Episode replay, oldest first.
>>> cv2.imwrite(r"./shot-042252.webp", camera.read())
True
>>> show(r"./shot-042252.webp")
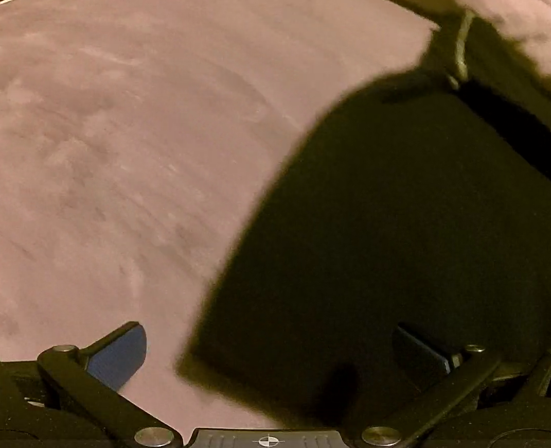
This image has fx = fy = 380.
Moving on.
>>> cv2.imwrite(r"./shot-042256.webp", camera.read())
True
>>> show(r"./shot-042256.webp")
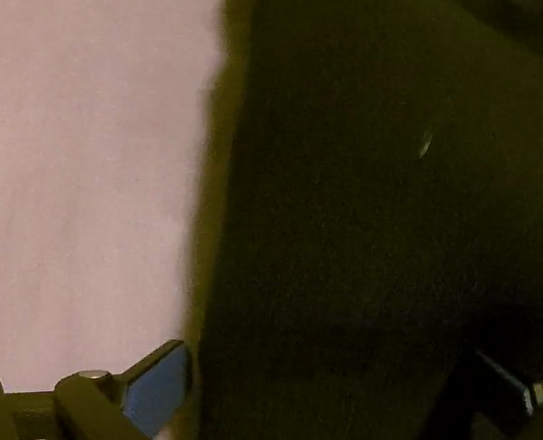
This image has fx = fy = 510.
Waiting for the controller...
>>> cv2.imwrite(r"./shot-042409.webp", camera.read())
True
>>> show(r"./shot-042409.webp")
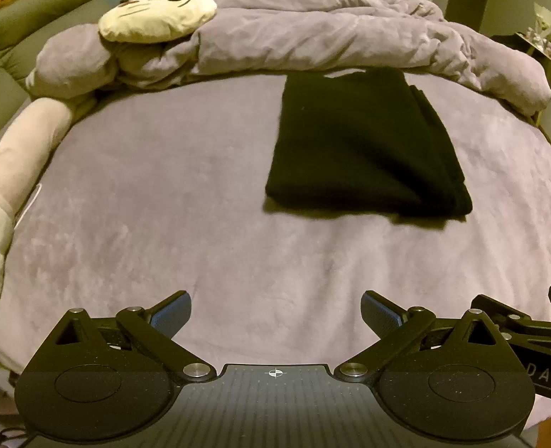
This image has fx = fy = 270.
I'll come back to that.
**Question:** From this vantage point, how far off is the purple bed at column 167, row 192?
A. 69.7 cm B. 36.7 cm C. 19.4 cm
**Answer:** B. 36.7 cm

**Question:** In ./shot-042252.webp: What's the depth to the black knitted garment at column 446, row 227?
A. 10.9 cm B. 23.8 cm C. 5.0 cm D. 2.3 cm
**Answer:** B. 23.8 cm

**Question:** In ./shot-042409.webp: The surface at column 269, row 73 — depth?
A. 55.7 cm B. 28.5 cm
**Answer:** A. 55.7 cm

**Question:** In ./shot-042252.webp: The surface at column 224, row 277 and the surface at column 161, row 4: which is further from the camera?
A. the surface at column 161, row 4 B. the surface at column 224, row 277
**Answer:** A. the surface at column 161, row 4

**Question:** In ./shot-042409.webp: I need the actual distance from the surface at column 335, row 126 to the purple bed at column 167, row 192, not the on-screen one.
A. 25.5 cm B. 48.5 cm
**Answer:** A. 25.5 cm

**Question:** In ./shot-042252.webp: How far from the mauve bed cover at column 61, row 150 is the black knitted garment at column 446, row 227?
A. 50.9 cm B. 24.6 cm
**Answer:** B. 24.6 cm

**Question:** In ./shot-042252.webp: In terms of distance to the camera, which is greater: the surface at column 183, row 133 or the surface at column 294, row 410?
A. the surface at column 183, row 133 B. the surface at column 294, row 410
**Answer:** A. the surface at column 183, row 133

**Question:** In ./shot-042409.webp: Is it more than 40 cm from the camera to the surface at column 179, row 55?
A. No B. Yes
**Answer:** B. Yes

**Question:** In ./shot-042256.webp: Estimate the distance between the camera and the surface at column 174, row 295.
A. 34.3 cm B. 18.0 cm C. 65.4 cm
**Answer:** B. 18.0 cm

